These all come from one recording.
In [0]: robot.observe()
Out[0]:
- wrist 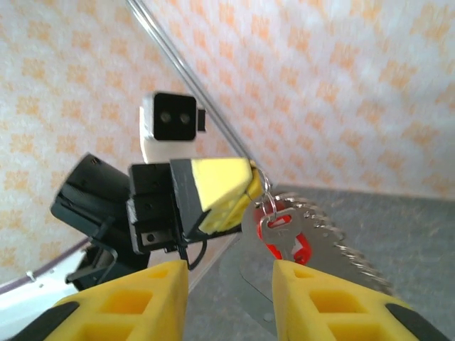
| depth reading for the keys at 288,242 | 14.6 cm |
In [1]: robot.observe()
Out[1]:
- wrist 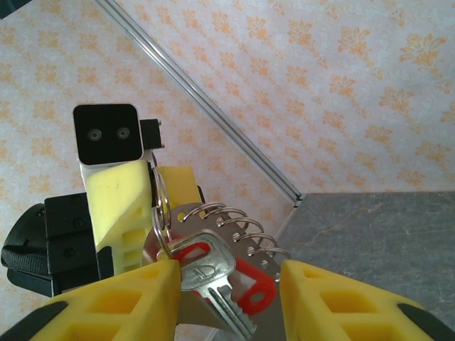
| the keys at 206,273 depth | 9.2 cm |
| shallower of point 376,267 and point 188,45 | Point 376,267 |
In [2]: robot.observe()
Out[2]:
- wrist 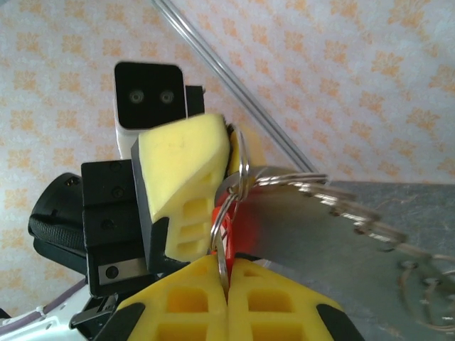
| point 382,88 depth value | 50.8 cm |
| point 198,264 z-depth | 8.4 cm |
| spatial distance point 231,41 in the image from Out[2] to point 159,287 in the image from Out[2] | 73.2 cm |
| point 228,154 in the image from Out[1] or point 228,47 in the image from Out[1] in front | Point 228,47 in the image from Out[1] |
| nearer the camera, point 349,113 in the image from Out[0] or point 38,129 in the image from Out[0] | Point 349,113 in the image from Out[0] |
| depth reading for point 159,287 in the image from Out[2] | 7.1 cm |
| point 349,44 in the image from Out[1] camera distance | 44.4 cm |
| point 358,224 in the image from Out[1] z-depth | 64.0 cm |
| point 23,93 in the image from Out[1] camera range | 68.8 cm |
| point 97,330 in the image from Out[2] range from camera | 23.5 cm |
